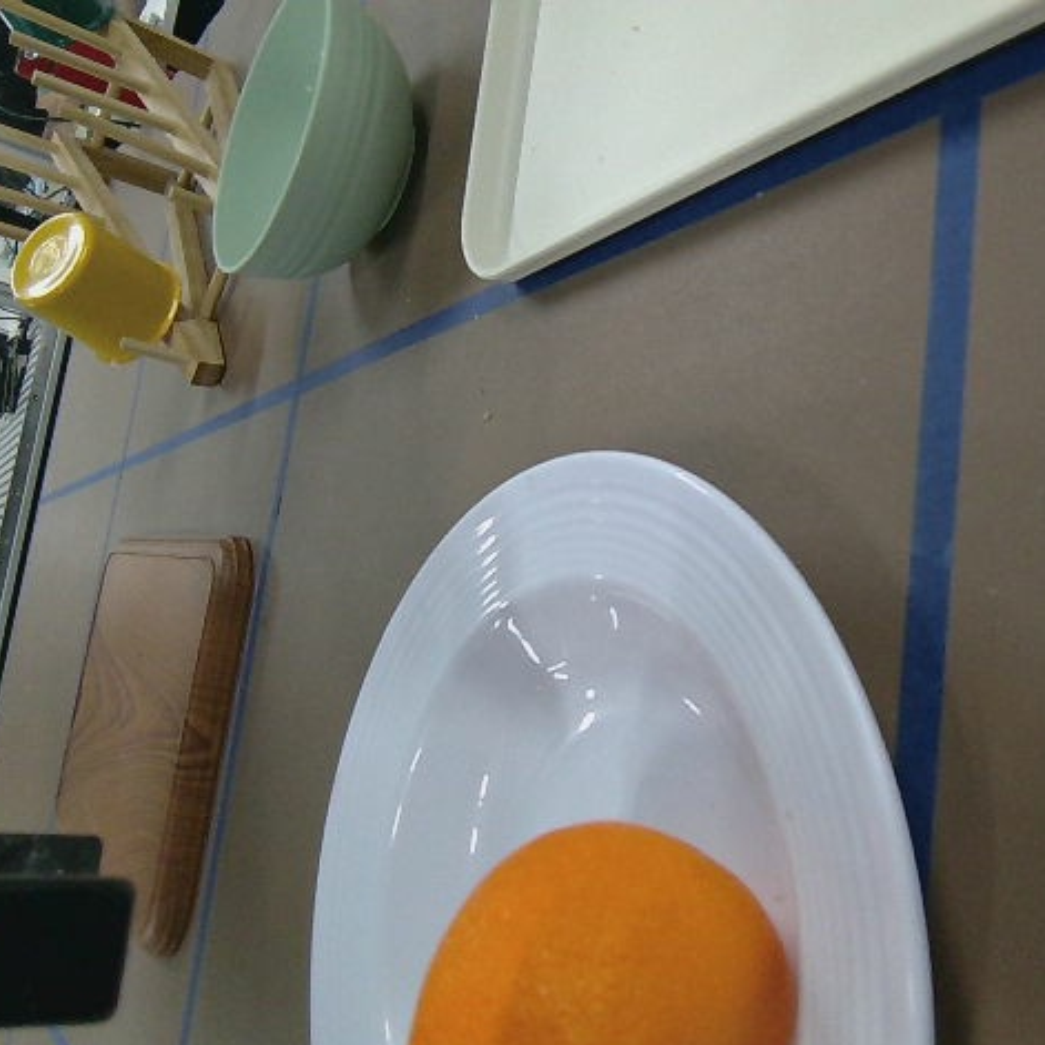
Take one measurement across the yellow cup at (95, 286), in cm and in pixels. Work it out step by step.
Physical span ≈ 6.7 cm
Edge pixels: (65, 332), (125, 242)
Span in pixels = √((125 - 65)² + (332 - 242)²) = 108 px
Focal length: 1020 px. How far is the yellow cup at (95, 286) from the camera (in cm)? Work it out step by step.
Distance from the camera = focal length × physical span / span in pixels = 1020 × 6.7 / 108 = 63.3 cm
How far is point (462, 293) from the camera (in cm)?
39.7
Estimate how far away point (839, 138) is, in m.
0.247
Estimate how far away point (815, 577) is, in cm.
22.7
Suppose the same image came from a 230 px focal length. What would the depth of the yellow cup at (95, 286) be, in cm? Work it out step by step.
Distance from the camera = focal length × physical span / span in pixels = 230 × 6.7 / 108 = 14.3 cm
